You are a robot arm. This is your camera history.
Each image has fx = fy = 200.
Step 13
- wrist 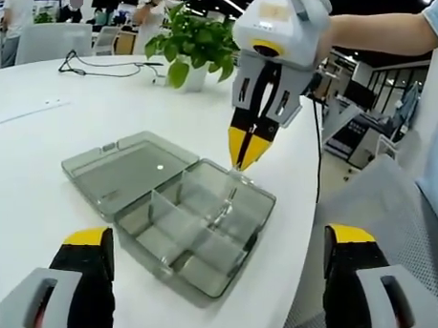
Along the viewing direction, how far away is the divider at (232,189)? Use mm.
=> That's 274mm.
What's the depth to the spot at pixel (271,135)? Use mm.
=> I'd estimate 198mm.
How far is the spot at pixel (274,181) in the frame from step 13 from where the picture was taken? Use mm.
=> Close to 369mm.
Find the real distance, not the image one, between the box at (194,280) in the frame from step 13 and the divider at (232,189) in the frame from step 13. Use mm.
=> Looks like 133mm.
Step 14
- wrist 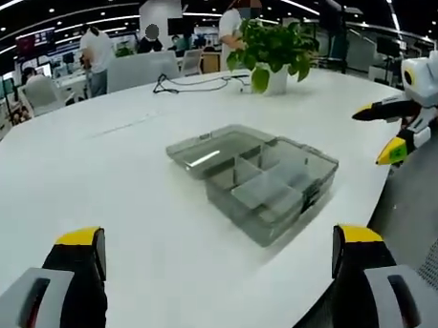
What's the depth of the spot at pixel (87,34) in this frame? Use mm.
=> About 1483mm from the camera.
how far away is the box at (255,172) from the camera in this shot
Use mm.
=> Approximately 256mm.
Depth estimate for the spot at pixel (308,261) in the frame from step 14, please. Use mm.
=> Approximately 184mm.
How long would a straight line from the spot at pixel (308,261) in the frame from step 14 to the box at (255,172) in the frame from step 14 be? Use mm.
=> Roughly 129mm in a straight line.
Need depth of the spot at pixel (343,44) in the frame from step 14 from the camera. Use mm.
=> Looks like 1435mm.
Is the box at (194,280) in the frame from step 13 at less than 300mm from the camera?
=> Yes
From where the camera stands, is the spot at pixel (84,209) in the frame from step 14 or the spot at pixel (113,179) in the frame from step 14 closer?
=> The spot at pixel (84,209) in the frame from step 14.
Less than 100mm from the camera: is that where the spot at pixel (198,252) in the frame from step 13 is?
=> No
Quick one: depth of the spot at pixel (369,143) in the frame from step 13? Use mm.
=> It's 2290mm away.
